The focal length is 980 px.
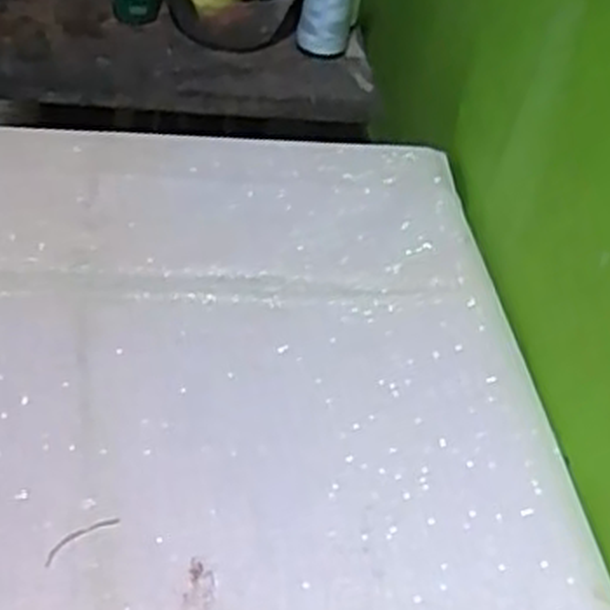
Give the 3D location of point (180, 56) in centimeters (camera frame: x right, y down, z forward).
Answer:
(-10.9, -21.7, 84.3)

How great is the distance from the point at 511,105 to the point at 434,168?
95 mm

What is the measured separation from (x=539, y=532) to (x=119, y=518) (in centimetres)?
23.0

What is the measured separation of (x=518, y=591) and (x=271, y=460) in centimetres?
15.0

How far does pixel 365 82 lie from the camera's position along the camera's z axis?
85.9 centimetres

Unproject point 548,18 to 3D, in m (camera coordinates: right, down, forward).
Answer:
(0.157, -0.186, 0.637)

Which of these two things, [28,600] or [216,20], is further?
[216,20]

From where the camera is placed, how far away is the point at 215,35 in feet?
2.764

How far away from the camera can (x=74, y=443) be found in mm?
549

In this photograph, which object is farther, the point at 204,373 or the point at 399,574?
the point at 204,373

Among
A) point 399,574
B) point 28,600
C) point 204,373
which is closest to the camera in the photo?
point 28,600

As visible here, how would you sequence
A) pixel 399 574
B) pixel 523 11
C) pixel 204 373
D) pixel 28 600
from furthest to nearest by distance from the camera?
pixel 523 11 > pixel 204 373 > pixel 399 574 > pixel 28 600

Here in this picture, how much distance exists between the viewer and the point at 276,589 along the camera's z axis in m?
0.507

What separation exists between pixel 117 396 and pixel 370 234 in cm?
22.6

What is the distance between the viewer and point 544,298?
644mm

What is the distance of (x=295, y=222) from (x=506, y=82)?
0.580ft

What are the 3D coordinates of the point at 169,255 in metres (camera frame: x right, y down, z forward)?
(-0.092, -0.034, 0.662)

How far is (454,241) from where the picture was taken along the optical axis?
70.0 centimetres

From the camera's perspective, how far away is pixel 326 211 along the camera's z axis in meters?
0.710

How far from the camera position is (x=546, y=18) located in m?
0.640

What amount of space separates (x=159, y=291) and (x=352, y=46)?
1.178ft

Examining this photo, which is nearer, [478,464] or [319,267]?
[478,464]

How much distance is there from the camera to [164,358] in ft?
1.988
